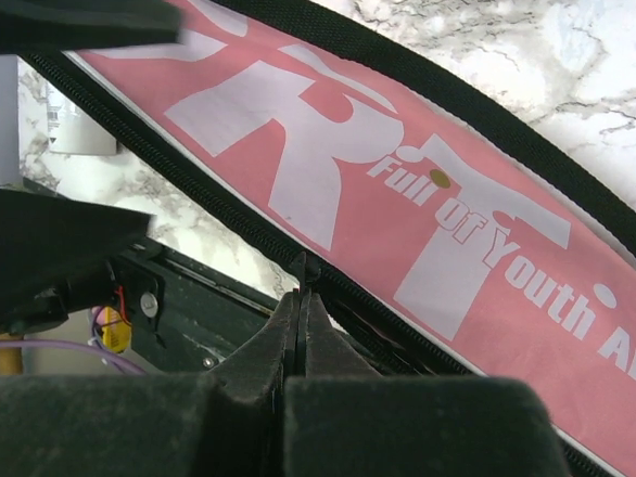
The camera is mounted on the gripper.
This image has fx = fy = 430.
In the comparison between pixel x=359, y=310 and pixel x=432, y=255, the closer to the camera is pixel x=359, y=310.
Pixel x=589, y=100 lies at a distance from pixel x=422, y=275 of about 6.6 in.
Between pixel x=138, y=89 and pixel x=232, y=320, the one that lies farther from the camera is pixel x=232, y=320.
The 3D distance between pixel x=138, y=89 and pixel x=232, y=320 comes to 11.5 in.
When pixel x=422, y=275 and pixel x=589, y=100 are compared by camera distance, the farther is pixel x=589, y=100.
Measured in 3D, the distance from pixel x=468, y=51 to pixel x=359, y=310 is 8.2 in.
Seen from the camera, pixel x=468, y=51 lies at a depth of 10.6 in.
